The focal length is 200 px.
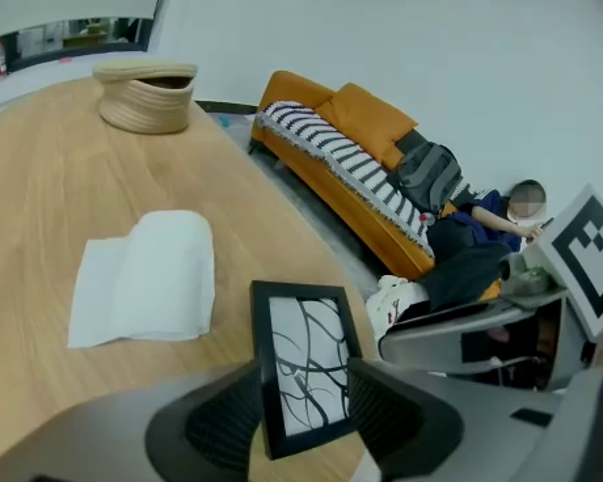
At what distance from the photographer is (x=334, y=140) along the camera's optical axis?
35.67 inches

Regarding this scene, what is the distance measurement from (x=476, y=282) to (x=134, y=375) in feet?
2.417

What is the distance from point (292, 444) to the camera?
102 mm

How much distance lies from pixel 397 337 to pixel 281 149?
1.023 meters

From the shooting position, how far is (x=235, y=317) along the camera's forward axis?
159 mm

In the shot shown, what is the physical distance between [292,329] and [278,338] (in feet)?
0.057

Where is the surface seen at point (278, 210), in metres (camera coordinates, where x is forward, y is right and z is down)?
(0.276, -0.032, -0.044)

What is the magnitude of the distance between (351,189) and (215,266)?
73.3 centimetres

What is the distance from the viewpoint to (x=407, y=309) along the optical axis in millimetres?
493

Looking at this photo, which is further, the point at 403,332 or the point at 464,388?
the point at 403,332

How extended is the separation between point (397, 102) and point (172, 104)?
1332 millimetres

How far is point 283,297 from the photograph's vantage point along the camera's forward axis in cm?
18.5

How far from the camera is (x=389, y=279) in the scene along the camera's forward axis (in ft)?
1.981

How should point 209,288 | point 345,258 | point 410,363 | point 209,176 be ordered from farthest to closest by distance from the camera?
point 345,258
point 209,176
point 209,288
point 410,363

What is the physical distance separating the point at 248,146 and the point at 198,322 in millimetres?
1366

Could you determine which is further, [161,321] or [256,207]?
[256,207]

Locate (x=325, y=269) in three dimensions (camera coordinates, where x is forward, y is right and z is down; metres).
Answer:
(0.247, 0.031, 0.036)

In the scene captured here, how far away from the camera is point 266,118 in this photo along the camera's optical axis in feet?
2.989

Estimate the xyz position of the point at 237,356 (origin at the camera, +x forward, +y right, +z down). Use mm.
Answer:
(139, -52, 93)

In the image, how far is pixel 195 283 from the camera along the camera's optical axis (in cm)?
13.7

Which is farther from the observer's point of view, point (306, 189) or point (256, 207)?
point (306, 189)

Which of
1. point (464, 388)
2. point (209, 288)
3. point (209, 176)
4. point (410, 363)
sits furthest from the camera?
point (209, 176)

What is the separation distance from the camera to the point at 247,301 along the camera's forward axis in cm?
17.4
